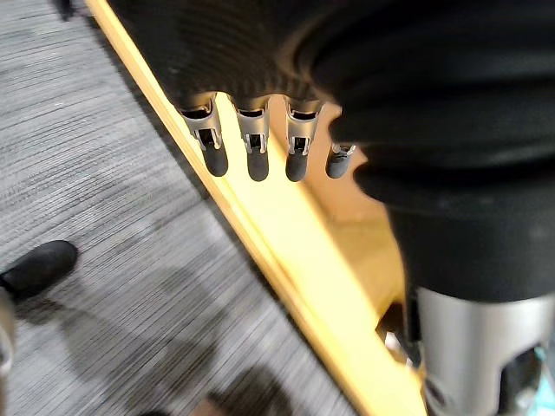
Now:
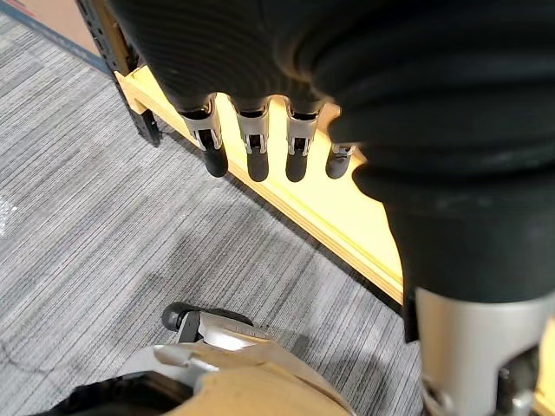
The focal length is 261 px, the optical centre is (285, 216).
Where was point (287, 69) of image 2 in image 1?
on the gripper
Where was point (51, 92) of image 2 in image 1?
out of view
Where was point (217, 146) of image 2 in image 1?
on the gripper
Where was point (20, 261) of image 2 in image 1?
out of view
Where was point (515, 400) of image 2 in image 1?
on the gripper
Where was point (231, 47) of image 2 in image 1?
on the gripper
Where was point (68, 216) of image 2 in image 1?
out of view
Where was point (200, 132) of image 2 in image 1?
on the gripper
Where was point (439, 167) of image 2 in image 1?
on the gripper
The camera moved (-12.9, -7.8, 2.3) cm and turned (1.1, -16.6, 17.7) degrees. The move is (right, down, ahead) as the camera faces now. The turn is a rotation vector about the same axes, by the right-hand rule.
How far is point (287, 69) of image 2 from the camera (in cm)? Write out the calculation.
Same point in image 1: it moves with the camera, so can't triangulate
Estimated depth ≈ 6.7 cm
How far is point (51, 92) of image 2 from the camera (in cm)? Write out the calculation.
Same point in image 1: out of view, so can't triangulate
Estimated depth ≈ 57.9 cm
